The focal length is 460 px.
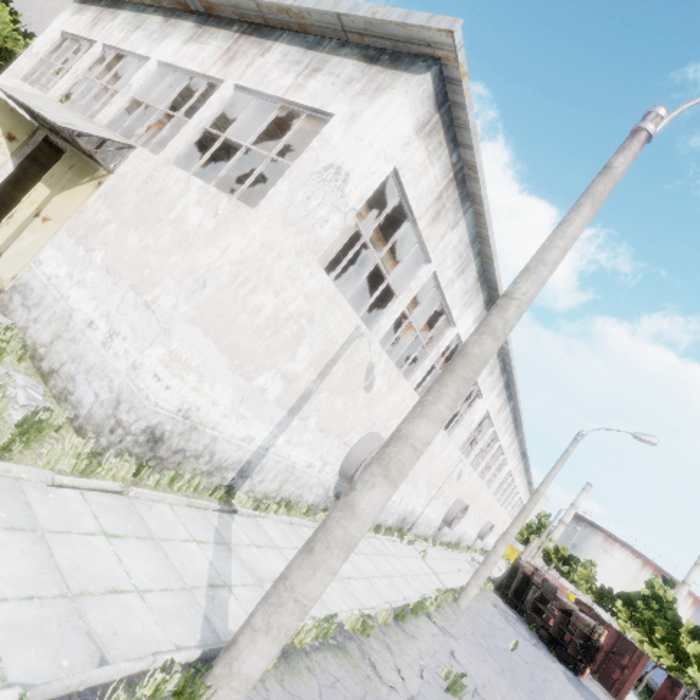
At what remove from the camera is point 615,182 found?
19.1 feet

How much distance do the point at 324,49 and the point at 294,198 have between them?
4339mm

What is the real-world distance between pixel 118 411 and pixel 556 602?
28.3 meters

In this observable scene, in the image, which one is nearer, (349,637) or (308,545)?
(308,545)

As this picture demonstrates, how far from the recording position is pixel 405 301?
1271cm

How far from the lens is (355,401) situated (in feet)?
44.4

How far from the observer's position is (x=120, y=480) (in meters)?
8.00

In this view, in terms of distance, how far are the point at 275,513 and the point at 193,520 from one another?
12.5 feet

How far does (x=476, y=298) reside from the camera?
16172 millimetres

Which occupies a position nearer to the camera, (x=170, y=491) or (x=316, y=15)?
(x=170, y=491)

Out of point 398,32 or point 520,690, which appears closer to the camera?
point 398,32

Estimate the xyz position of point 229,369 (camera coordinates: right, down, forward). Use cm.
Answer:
(-238, 37, 904)

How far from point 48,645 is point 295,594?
2.37 metres

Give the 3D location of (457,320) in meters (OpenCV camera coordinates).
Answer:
(3.67, -1.05, 15.95)

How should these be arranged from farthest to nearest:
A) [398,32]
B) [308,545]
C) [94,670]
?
[398,32]
[308,545]
[94,670]

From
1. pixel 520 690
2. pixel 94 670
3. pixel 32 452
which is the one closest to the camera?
pixel 94 670

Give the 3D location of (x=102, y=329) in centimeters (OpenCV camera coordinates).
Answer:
(-508, -44, 929)

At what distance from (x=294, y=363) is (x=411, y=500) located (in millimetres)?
15041

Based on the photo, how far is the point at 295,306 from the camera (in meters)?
9.50

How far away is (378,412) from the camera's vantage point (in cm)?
1508

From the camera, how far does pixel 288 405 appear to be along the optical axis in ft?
36.6

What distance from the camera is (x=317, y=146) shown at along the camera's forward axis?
360 inches

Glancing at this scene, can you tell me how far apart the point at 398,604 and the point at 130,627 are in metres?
9.65
